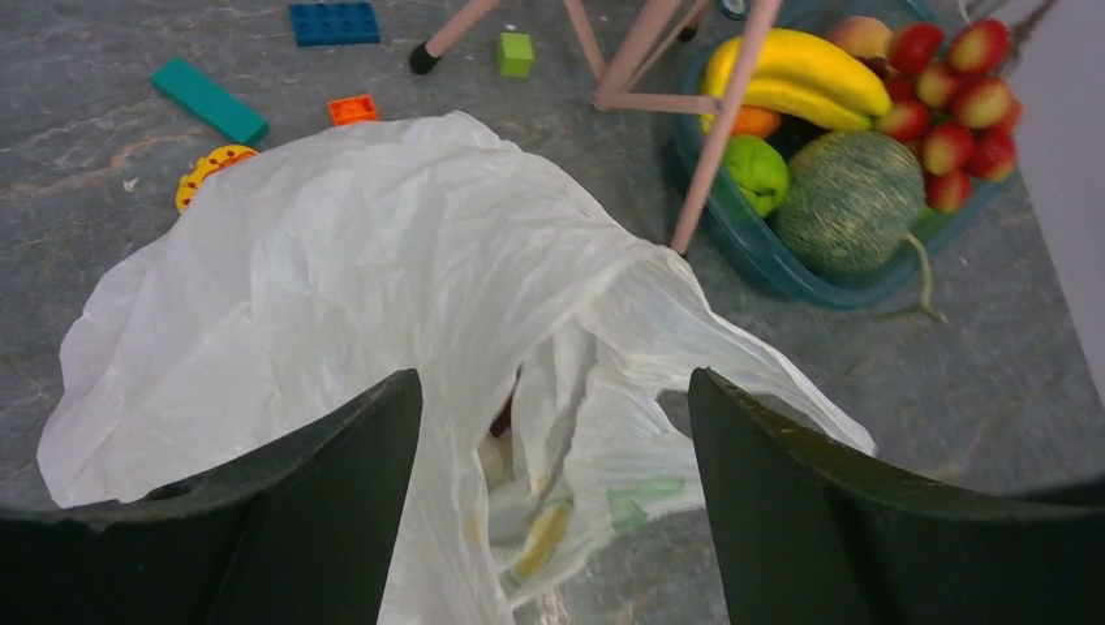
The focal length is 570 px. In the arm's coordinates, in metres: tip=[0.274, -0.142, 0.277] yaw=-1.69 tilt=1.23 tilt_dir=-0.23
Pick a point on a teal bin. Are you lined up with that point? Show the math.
Teal bin: pixel (765, 263)
Where the gripper would land if lowered vertically: (440, 459)
Error right in the picture ≈ 0.225 m
Error up in the picture ≈ 0.145 m
Picture right, in the arm's axes = (cos(yaw), sin(yaw)) = (cos(-1.69), sin(-1.69)) = (-0.119, -0.993)
Picture up, in the arm's axes = (-sin(yaw), cos(yaw)) = (0.993, -0.119)
Move = error right · picture right + error up · picture up = 0.225 · (-0.119, -0.993) + 0.145 · (0.993, -0.119) = (0.117, -0.241) m
New position = tip + move = (0.274, -0.142) + (0.117, -0.241) = (0.391, -0.383) m
Length of the move = √(0.117² + (-0.241)²) = 0.268 m
Lined up (within 0.02 m)? 0.268 ≥ 0.02, so no
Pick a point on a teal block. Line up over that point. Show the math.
Teal block: pixel (177, 78)
Where the gripper would land if lowered vertically: (440, 459)
Error right in the picture ≈ -0.200 m
Error up in the picture ≈ 0.251 m
Picture right, in the arm's axes = (cos(yaw), sin(yaw)) = (cos(-1.69), sin(-1.69)) = (-0.119, -0.993)
Picture up, in the arm's axes = (-sin(yaw), cos(yaw)) = (0.993, -0.119)
Move = error right · picture right + error up · picture up = -0.200 · (-0.119, -0.993) + 0.251 · (0.993, -0.119) = (0.273, 0.169) m
New position = tip + move = (0.274, -0.142) + (0.273, 0.169) = (0.547, 0.027) m
Length of the move = √(0.273² + 0.169²) = 0.321 m
Lined up to begin with (within 0.02 m)? 0.321 ≥ 0.02, so no
